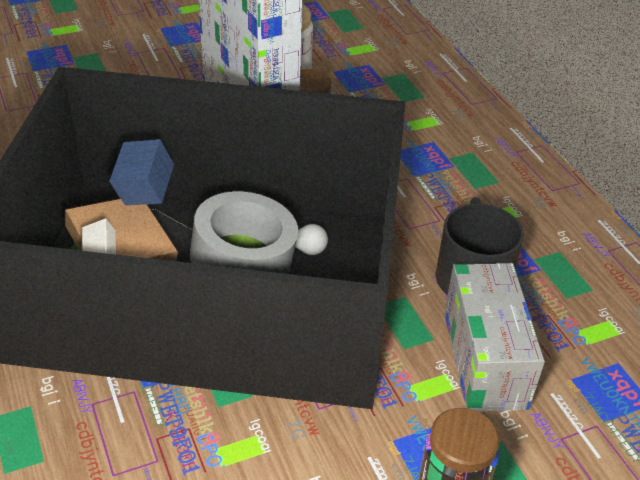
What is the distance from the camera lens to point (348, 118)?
3.384 feet

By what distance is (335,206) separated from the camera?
112.3 cm

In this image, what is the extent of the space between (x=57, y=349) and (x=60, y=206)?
0.225 meters

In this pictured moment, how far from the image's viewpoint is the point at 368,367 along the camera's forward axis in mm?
871

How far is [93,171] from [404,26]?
60.2 centimetres

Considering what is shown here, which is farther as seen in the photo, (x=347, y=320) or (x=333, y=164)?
(x=333, y=164)

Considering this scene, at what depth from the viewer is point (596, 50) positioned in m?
2.718

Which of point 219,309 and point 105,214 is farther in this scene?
point 105,214

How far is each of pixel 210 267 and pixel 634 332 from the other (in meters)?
0.491

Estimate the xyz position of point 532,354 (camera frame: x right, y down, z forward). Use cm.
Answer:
(20.4, 11.0, 87.3)

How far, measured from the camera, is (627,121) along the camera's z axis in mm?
2452

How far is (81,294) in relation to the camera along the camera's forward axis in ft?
2.790

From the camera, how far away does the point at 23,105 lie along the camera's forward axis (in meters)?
1.276

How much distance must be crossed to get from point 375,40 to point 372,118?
451mm

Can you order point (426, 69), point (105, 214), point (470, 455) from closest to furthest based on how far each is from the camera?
point (470, 455)
point (105, 214)
point (426, 69)

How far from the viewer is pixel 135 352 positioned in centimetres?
89.9

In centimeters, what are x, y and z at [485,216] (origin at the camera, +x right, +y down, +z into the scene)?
(19.1, -2.7, 104.5)
